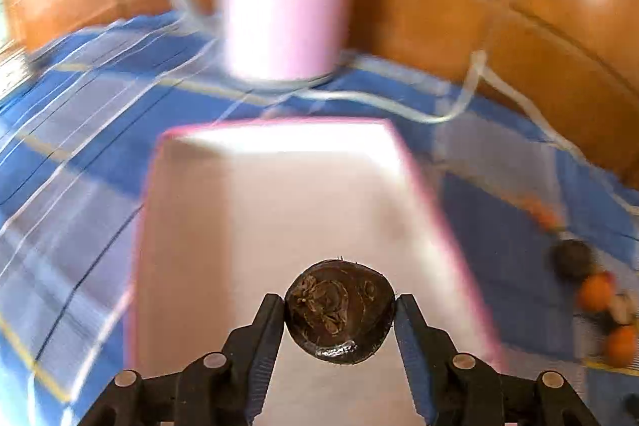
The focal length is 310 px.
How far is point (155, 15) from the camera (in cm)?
45.8
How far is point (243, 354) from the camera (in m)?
0.074
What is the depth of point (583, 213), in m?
0.303
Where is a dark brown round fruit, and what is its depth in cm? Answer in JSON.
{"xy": [341, 306], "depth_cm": 9.9}
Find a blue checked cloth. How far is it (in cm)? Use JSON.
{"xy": [79, 193], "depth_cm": 19.4}
